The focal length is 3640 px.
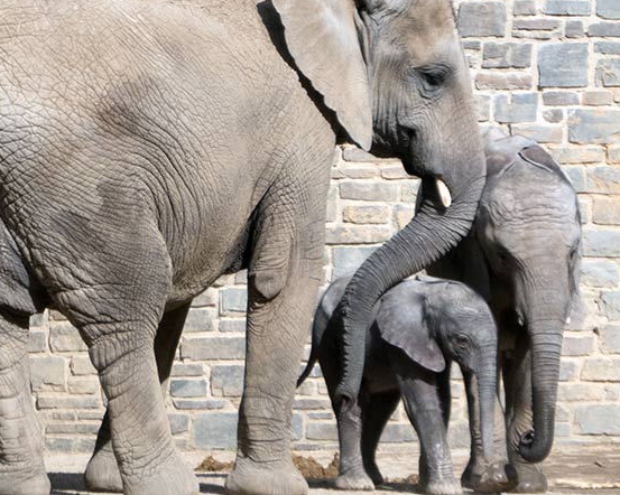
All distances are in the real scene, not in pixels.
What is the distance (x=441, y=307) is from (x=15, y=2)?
2959mm

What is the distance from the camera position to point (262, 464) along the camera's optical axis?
53.6ft

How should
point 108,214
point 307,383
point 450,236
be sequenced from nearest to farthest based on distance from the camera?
point 108,214, point 450,236, point 307,383

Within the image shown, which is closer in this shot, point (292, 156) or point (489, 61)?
point (292, 156)

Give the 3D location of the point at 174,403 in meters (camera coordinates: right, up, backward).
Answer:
(-1.00, -1.16, -26.84)

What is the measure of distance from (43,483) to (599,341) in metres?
12.0

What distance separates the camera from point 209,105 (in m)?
15.4

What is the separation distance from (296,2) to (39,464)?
2379mm

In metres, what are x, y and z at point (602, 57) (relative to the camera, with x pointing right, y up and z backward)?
(2.19, 1.42, -27.21)

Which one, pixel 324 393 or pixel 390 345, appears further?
pixel 324 393

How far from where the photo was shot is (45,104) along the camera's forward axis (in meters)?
14.6

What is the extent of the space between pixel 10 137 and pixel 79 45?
0.58 meters

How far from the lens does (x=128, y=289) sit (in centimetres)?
1504

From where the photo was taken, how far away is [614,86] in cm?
2721

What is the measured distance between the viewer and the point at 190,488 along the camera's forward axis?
1543 cm

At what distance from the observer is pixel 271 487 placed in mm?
16270

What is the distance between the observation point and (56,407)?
27.0m

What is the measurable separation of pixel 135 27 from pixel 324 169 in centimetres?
151

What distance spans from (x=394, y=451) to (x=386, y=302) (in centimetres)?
855

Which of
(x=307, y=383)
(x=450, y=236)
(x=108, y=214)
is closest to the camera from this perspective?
(x=108, y=214)

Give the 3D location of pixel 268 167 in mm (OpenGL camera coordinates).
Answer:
(-182, 351, -15935)

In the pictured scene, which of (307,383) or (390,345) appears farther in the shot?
(307,383)

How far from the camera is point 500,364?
1831 centimetres
